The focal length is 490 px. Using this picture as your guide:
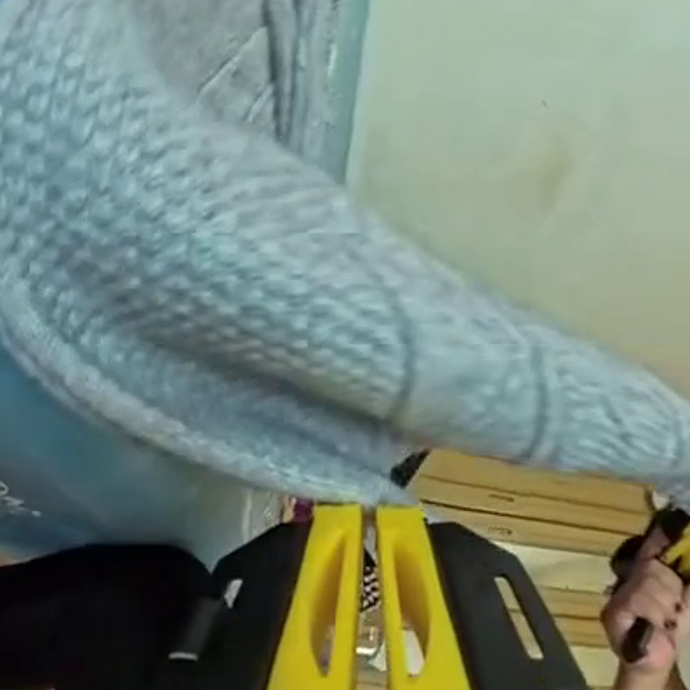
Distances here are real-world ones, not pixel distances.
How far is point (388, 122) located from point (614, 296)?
89.6 centimetres

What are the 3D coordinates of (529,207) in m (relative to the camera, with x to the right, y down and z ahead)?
(0.509, -0.419, 1.368)

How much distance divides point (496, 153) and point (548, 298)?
1.803 feet

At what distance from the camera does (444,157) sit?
4.296 ft

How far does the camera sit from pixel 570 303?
158.7 cm

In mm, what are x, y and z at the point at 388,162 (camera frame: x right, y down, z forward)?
(112, -508, 1349)

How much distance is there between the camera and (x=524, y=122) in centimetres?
118.4

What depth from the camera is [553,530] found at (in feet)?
6.184

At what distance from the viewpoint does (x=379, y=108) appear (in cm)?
122.9

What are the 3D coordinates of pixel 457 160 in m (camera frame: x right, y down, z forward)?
(0.290, -0.512, 1.309)

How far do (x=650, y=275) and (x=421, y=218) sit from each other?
0.740 m

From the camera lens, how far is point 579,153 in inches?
47.51

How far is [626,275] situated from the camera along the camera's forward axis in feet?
4.742

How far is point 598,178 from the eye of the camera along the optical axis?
1.243m

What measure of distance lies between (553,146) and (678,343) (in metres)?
0.902

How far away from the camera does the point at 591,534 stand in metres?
1.876
